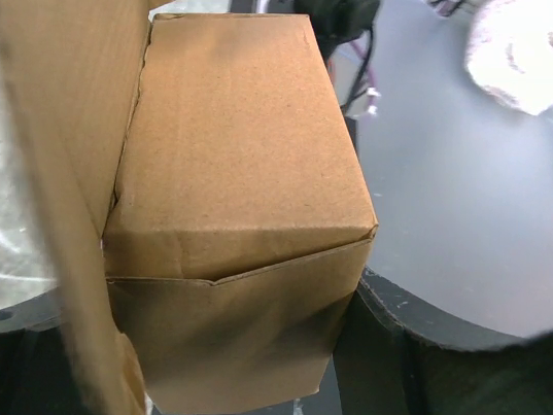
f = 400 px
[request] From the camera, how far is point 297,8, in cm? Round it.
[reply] The depth is 38 cm.
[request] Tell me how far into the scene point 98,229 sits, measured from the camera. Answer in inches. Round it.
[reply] 3 in, roughly.
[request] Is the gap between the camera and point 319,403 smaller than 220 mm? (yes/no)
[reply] No.
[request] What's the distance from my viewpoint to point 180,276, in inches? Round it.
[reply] I'd estimate 3 in.
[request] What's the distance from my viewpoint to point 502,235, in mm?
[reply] Looks like 452 mm.
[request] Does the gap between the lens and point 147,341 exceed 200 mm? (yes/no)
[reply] No.
